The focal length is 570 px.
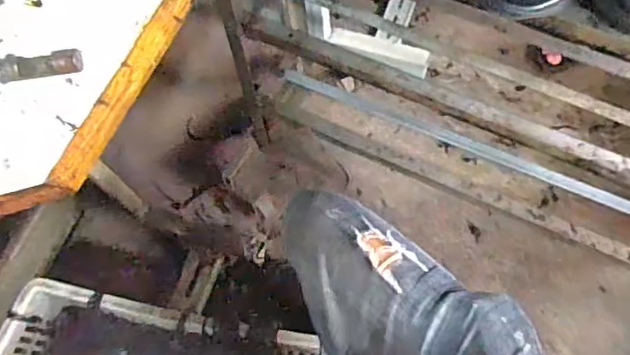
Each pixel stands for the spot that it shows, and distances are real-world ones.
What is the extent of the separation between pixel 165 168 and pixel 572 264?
3.101 feet

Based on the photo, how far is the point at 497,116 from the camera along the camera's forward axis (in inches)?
31.91

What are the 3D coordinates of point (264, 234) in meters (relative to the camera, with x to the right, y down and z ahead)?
(-0.103, 0.118, 1.258)

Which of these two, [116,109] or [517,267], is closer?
[116,109]

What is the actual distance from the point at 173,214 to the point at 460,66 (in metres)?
0.792

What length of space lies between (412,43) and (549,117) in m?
0.399

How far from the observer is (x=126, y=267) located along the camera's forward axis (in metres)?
1.230

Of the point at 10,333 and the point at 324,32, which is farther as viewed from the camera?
the point at 324,32

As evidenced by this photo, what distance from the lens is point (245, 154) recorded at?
123.6 centimetres

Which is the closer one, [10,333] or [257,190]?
[10,333]

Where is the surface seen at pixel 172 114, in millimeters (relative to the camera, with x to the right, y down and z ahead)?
(-340, -155, 1416)

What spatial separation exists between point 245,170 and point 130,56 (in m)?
0.655

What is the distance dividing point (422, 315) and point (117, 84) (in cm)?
38.5

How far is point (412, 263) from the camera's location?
632 millimetres

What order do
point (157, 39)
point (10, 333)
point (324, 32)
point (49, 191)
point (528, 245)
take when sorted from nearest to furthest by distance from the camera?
point (49, 191), point (157, 39), point (10, 333), point (528, 245), point (324, 32)

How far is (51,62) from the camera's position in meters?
0.569

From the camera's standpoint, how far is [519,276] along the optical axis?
1222mm

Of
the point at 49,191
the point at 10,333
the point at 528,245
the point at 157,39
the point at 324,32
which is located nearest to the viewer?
the point at 49,191

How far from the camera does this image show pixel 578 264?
3.919ft

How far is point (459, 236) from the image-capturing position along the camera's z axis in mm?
1232

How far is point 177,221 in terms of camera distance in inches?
51.35

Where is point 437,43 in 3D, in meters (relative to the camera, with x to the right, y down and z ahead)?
(0.327, -0.357, 1.474)

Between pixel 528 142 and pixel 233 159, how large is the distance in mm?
639
